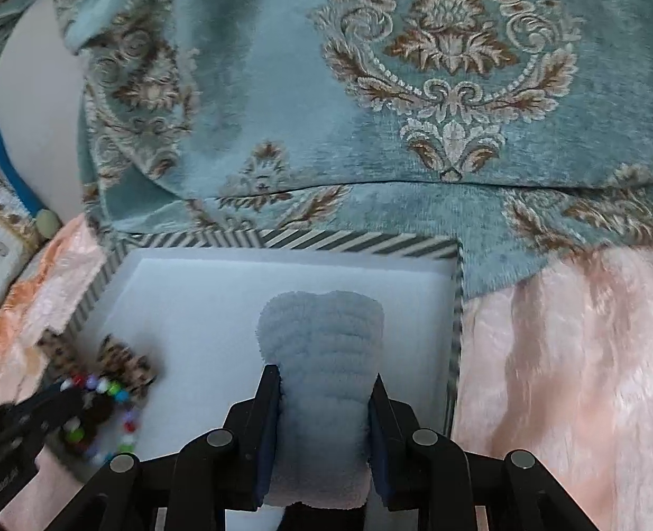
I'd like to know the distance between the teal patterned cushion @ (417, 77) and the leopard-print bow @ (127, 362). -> About 30.5 centimetres.
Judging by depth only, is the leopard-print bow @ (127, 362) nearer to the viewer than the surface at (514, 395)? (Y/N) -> N.
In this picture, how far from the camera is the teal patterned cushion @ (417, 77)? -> About 21.8 centimetres.
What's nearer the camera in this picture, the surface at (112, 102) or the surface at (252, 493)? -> The surface at (252, 493).
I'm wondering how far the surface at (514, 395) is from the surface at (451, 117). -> About 20.3 centimetres.
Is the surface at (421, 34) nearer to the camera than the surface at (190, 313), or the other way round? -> The surface at (421, 34).
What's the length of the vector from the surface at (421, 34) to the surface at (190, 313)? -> About 29.7 centimetres.
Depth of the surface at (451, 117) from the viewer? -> About 22.6 centimetres.
